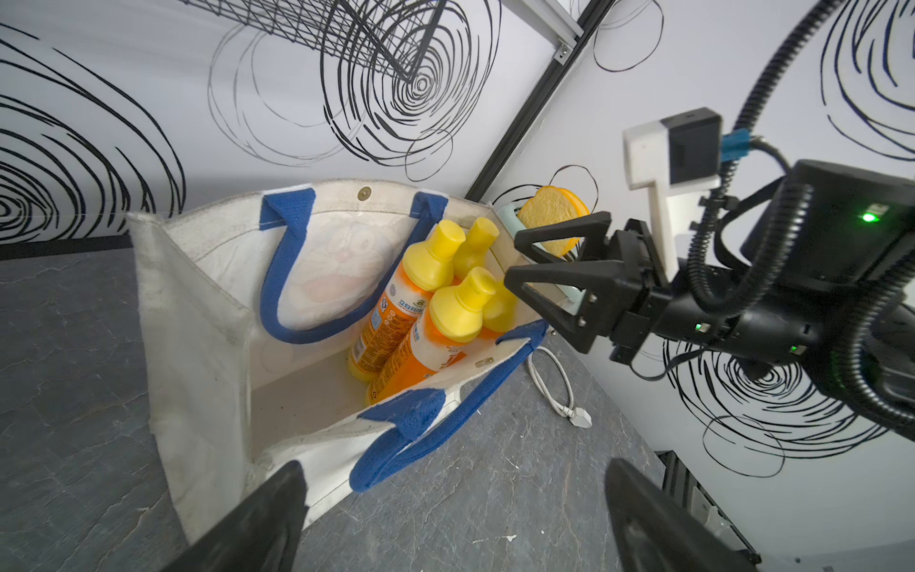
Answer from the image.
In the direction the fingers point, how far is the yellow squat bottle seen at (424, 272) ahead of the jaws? About 21.4 centimeters, forward only.
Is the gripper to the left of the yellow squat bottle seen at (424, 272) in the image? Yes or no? no
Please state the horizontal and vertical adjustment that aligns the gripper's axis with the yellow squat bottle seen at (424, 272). Move the gripper 2.8 centimeters to the left and 3.5 centimeters down.
